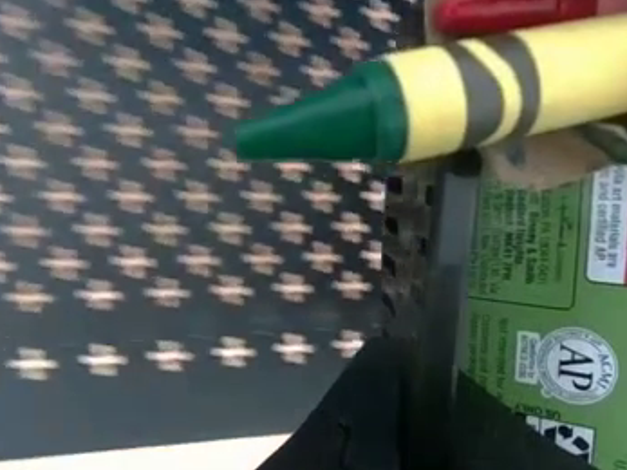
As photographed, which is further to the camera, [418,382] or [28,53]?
[28,53]

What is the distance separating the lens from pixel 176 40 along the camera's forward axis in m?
0.269

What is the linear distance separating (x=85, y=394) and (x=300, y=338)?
0.331 ft

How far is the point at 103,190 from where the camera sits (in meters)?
0.264

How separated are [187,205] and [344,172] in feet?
0.254

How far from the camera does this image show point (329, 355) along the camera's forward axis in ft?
0.966

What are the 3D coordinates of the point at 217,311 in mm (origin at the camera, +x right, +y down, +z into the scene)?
(-45, 36, 279)

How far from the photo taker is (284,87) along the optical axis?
0.928ft

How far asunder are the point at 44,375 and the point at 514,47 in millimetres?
252

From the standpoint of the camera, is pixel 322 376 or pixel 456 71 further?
pixel 322 376

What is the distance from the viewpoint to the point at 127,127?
0.266 meters

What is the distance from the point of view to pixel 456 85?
6.7cm

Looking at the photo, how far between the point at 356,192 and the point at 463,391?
22.0cm

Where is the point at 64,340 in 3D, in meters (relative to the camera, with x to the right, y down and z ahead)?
(-0.109, 0.047, 0.262)

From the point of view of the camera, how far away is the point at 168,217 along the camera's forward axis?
27.2cm

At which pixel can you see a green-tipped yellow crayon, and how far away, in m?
[461, 98], 0.067 m

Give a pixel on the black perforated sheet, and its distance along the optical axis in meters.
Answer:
[100,203], 0.264 meters

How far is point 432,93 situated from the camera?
0.216ft

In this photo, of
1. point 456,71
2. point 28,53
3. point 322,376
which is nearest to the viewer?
point 456,71
